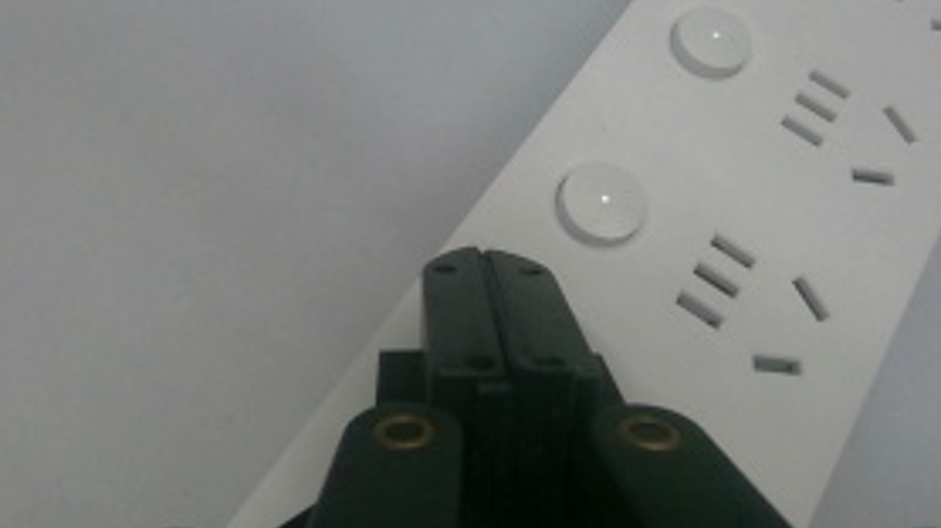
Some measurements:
Rotating the image by a half turn, which half holds the power strip, right or left?
=> Left
To set a cup down as far from the power strip as possible, which side of the image should it go on, left or right?
=> Left
